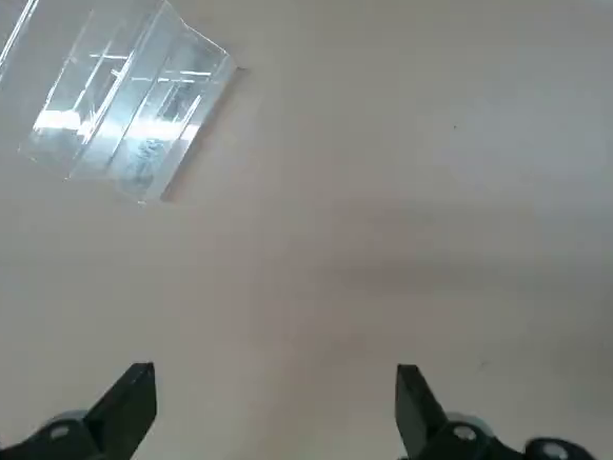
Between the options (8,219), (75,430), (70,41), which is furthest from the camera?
(8,219)

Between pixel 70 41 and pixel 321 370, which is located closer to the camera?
pixel 70 41

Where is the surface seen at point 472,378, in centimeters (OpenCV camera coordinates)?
(27.9, 25.0, 68.3)

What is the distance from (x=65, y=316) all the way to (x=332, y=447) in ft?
1.627

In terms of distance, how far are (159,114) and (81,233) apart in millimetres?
224

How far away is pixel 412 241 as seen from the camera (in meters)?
0.645

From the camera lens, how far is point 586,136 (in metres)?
0.628

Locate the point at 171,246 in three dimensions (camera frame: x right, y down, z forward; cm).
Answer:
(-21.1, 2.7, 63.3)

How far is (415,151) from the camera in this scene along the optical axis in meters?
0.623

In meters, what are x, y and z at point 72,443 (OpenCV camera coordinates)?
(-0.054, 0.050, 0.092)

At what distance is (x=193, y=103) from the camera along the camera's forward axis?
58.9 centimetres

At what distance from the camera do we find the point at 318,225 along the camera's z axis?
63.6 centimetres

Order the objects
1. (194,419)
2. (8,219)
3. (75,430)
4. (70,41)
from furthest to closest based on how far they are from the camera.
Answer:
(194,419) > (8,219) > (70,41) > (75,430)

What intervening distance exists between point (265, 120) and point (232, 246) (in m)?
0.199

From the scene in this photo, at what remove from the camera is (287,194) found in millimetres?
627

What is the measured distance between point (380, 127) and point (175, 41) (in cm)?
31.7

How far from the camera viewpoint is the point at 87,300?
64.2 cm

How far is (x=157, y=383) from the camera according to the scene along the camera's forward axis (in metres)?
0.667

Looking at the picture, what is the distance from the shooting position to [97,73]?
0.567 meters

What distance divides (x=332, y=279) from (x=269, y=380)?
202mm

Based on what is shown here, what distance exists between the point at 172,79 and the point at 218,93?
6.6 cm

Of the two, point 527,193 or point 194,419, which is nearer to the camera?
point 527,193
